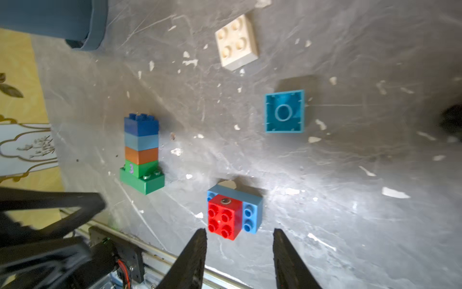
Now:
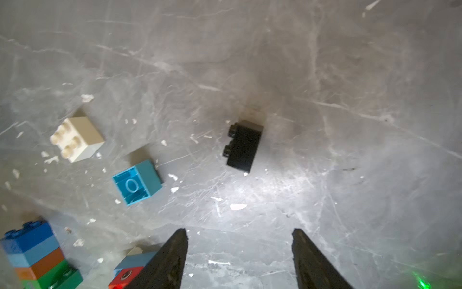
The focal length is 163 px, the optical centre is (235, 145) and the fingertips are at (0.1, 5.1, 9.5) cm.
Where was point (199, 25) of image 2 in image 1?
out of view
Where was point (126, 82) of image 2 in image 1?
out of view
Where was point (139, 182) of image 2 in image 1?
[296, 110]
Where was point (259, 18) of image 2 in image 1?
out of view
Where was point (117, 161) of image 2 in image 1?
[259, 84]
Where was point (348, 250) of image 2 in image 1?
out of view
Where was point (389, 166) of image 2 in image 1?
out of view
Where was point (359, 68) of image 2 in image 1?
out of view
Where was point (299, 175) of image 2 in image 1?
out of view
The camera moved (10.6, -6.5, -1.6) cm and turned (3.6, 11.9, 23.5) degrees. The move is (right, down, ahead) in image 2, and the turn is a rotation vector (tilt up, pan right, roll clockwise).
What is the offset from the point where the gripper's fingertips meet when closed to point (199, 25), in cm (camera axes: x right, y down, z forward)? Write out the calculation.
Match in image 1: out of view, so can't triangulate
Depth by eye ≈ 14.4 cm
Right of the camera ≈ -3.2 cm
Down from the camera ≈ -9.9 cm
Offset = (right, down, depth) − fingertips = (-3.2, -9.9, 14.4) − (0.1, 5.1, 9.5) = (-3.3, -15.0, 4.9) cm
Between the fingers? no
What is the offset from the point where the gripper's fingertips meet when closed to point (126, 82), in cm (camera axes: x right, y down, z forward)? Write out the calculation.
Match in image 1: out of view, so can't triangulate
Depth by eye ≈ 16.8 cm
Right of the camera ≈ -11.4 cm
Down from the camera ≈ -6.0 cm
Offset = (right, down, depth) − fingertips = (-11.4, -6.0, 16.8) − (0.1, 5.1, 9.5) = (-11.5, -11.1, 7.3) cm
Between the fingers? no
